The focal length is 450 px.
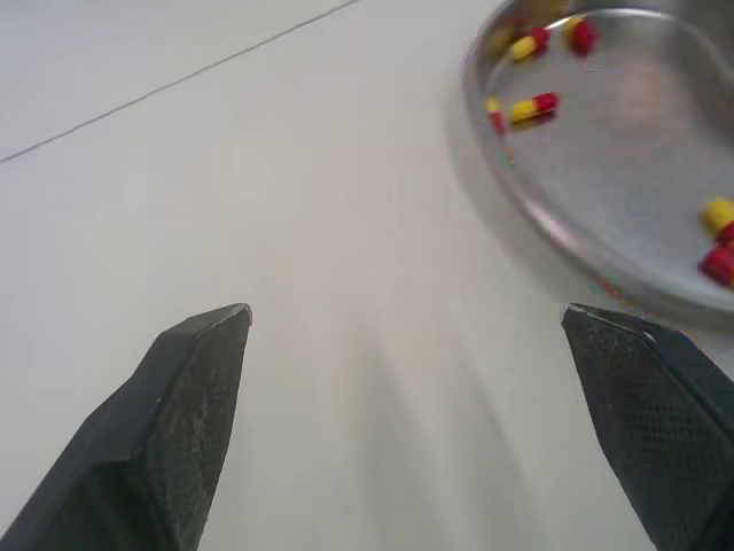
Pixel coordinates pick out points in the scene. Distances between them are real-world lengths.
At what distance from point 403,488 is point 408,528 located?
11 mm

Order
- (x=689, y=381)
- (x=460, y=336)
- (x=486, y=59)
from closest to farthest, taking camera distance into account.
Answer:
1. (x=689, y=381)
2. (x=460, y=336)
3. (x=486, y=59)

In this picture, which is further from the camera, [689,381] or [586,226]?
[586,226]

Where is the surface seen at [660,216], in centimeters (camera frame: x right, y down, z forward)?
(11.0, -2.3, 17.1)

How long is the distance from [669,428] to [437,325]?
0.102 m

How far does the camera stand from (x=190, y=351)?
0.070 metres

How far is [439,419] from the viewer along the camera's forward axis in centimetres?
15.1

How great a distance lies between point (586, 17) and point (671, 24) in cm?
3.7

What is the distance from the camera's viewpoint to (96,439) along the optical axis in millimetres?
57

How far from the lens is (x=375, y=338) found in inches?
6.67

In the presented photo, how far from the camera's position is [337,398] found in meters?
0.161

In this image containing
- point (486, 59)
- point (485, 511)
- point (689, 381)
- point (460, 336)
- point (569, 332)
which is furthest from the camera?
point (486, 59)

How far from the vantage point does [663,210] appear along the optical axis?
0.171 meters

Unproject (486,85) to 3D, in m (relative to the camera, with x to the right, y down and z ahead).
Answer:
(0.056, -0.093, 0.218)

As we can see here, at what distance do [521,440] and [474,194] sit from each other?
0.331 ft

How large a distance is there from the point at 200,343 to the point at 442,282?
116mm

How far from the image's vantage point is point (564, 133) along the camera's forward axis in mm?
198

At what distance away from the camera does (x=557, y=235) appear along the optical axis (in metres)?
0.157

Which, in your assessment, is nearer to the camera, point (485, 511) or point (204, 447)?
point (204, 447)

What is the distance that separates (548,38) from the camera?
0.726 ft

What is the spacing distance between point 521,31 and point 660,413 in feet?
0.693

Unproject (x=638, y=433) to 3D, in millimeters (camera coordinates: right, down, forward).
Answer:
(44, 26, 74)
